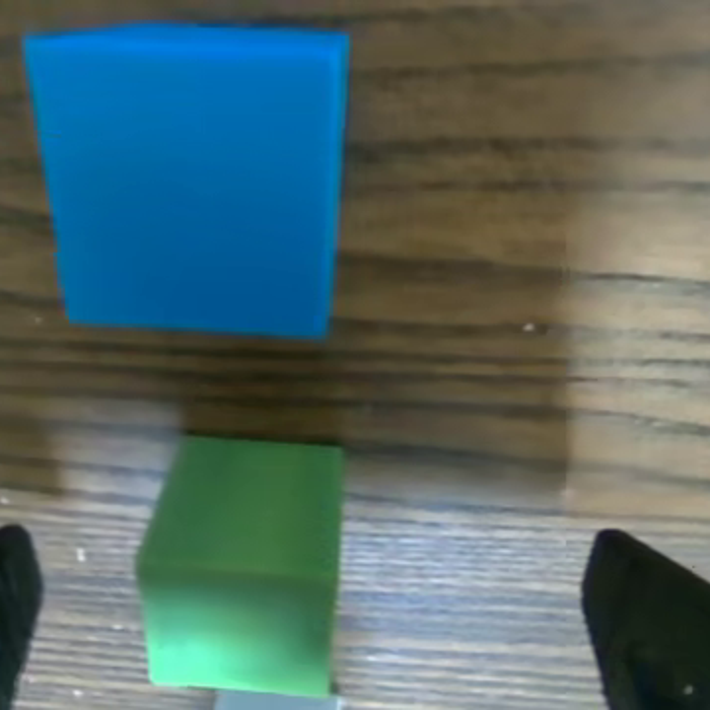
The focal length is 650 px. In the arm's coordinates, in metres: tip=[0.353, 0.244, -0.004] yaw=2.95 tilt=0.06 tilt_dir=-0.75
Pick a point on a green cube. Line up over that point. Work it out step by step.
Green cube: pixel (245, 563)
Going straight down, the gripper lands at: (312, 560)
Gap right in the image ≈ -0.007 m
Gap up in the image ≈ 0.012 m
Image right, in the arm's axes = (cos(yaw), sin(yaw)) = (cos(2.95), sin(2.95)) = (-0.982, 0.190)
Image up, in the arm's axes = (-sin(yaw), cos(yaw)) = (-0.190, -0.982)
Move = gap right × image right + gap up × image up = -0.007 × (-0.982, 0.190) + 0.012 × (-0.190, -0.982) = (0.005, -0.013) m
Target = tip + move = (0.353, 0.244) + (0.005, -0.013) = (0.358, 0.231) m
Distance to move = √(0.005² + (-0.013)²) = 0.014 m
Lined up to begin with (within 0.02 m)? 0.014 < 0.02, so yes
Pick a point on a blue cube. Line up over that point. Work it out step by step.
Blue cube: pixel (192, 180)
Going straight down, the gripper lands at: (312, 560)
Gap right in the image ≈ -0.011 m
Gap up in the image ≈ 0.060 m
Image right, in the arm's axes = (cos(yaw), sin(yaw)) = (cos(2.95), sin(2.95)) = (-0.982, 0.190)
Image up, in the arm's axes = (-sin(yaw), cos(yaw)) = (-0.190, -0.982)
Move = gap right × image right + gap up × image up = -0.011 × (-0.982, 0.190) + 0.060 × (-0.190, -0.982) = (-0.001, -0.061) m
Target = tip + move = (0.353, 0.244) + (-0.001, -0.061) = (0.352, 0.183) m
Distance to move = √((-0.001)² + (-0.061)²) = 0.061 m
Lined up to begin with (within 0.02 m)? 0.061 ≥ 0.02, so no
